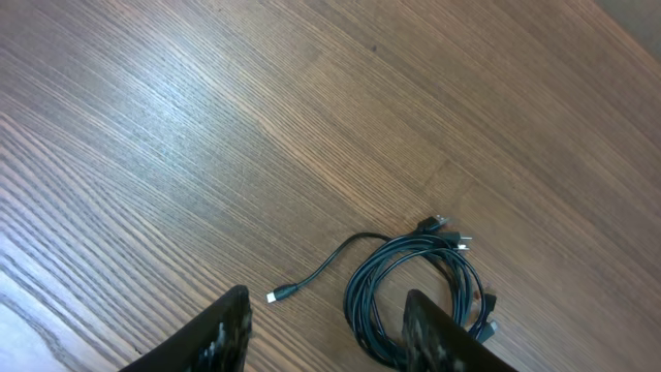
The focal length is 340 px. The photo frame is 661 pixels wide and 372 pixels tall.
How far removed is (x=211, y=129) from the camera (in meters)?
0.30

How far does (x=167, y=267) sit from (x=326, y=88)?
0.21 meters

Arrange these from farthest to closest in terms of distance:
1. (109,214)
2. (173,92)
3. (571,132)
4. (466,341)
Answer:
(571,132) > (173,92) > (109,214) > (466,341)

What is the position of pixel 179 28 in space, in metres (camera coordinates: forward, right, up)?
(0.303, -0.139, 0.145)

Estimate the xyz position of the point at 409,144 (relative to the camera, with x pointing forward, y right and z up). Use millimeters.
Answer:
(335, 78, 43)

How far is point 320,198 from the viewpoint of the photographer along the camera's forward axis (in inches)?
12.26

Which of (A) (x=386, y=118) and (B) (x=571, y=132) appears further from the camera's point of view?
(B) (x=571, y=132)

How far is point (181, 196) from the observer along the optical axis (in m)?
0.29

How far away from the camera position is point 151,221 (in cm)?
28.1

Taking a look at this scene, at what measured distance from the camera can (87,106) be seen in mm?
281

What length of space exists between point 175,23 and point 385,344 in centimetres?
35.2

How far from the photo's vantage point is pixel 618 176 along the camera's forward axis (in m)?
0.38

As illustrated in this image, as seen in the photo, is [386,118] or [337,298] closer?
[337,298]

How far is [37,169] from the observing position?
269 mm

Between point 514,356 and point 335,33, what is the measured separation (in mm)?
370

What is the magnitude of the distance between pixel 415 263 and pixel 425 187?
0.247 ft

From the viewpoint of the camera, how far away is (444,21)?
359mm
